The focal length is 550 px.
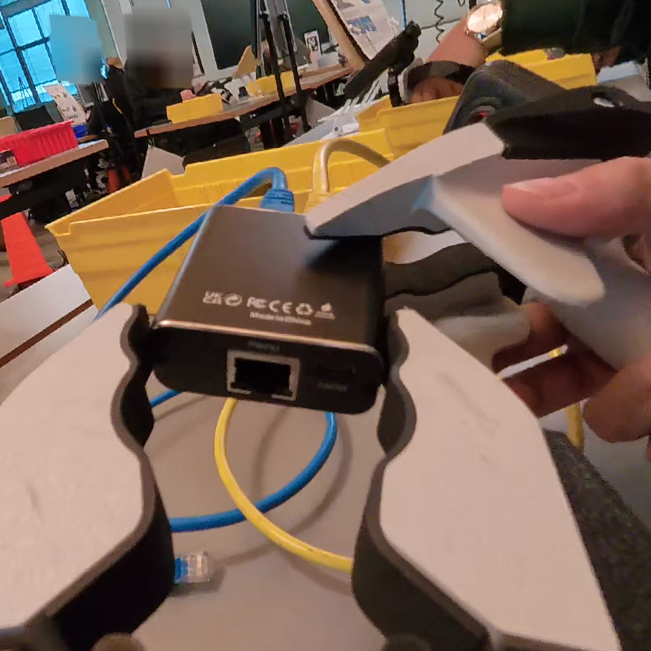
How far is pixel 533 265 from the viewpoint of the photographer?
0.451ft

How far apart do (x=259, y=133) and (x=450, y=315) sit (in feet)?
14.33

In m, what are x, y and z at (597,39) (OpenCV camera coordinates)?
(0.337, -0.357, 0.759)

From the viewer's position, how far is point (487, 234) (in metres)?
0.14

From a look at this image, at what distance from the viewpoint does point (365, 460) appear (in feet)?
0.93

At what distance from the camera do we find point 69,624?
0.06 m

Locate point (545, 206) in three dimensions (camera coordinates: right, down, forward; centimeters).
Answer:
(5.3, -2.9, 14.5)

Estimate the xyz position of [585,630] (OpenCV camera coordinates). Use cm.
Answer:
(2.9, 3.4, 6.3)

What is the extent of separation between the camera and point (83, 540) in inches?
2.60

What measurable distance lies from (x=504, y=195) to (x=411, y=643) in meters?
0.12

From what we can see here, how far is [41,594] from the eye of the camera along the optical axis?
5.9 cm

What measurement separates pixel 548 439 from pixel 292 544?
15.7 cm

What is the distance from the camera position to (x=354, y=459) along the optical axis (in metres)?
0.29

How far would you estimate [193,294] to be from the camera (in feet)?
0.41

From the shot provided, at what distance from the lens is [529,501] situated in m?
0.08
